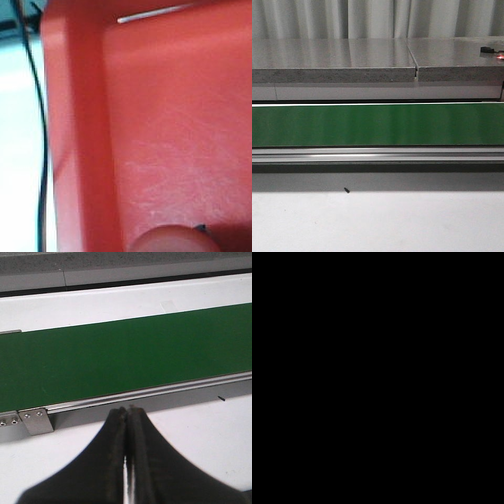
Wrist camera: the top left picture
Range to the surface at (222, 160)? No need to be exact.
approx. 27 centimeters
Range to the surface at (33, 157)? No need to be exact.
approx. 29 centimeters
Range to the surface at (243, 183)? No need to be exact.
approx. 26 centimeters
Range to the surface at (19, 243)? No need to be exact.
approx. 28 centimeters
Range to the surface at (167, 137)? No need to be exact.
approx. 28 centimeters
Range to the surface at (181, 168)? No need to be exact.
approx. 27 centimeters
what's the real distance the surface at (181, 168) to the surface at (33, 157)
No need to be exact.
approx. 8 centimeters
